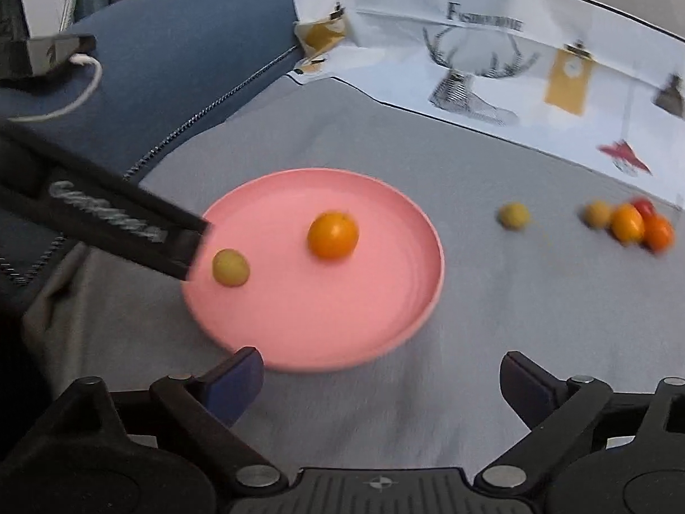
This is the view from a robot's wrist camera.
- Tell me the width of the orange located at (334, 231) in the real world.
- ~3.9 cm
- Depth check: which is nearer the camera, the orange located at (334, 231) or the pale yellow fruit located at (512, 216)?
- The orange
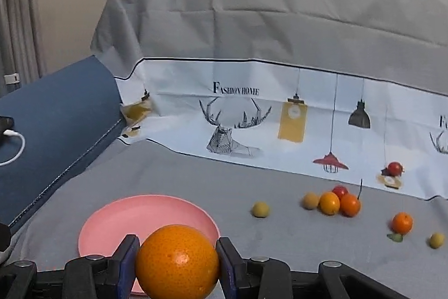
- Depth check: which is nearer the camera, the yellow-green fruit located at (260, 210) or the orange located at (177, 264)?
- The orange
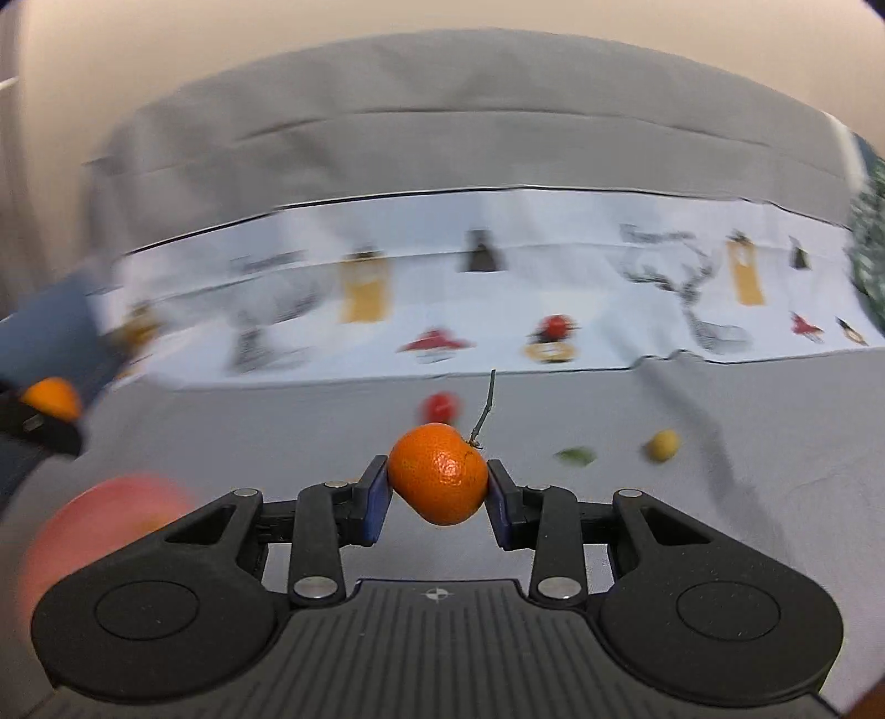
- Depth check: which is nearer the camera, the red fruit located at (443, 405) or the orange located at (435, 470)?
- The orange
